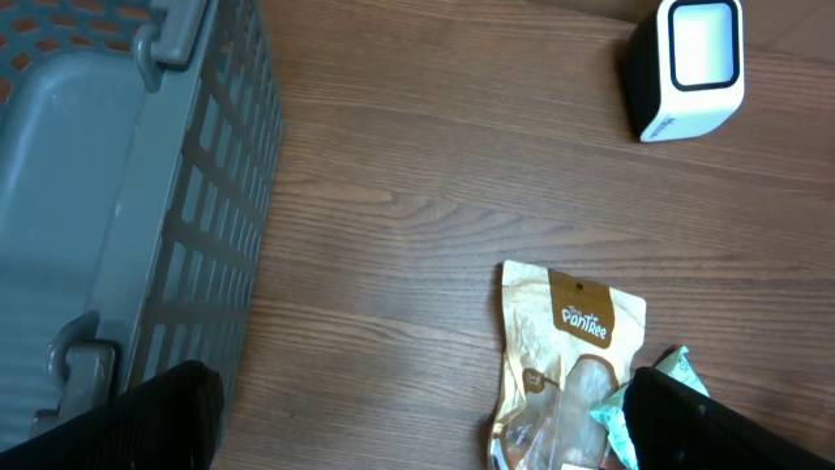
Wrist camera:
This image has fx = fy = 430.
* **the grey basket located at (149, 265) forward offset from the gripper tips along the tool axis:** 5 cm
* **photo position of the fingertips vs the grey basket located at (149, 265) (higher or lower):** lower
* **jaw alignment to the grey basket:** left: 9 cm, up: 0 cm
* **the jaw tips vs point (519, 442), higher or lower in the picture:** higher
